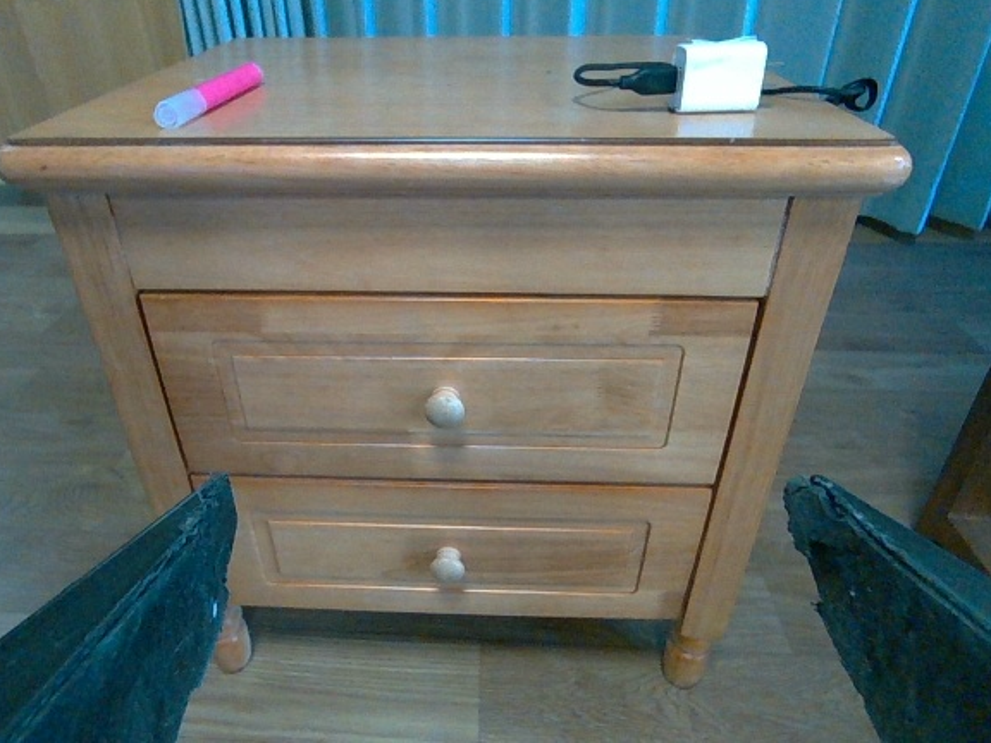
Operator: Does aligning the hand with the round pale knob located at column 444, row 410 involve moving right? (yes/no)
Robot: no
Operator: Which side of the fingers is the white charger located at column 718, row 74 on, and how far over? Answer in centimetres.
Robot: 14cm right
Operator: Need depth of the white charger located at column 718, row 74 from the camera. Answer in centimetres.
Robot: 39cm
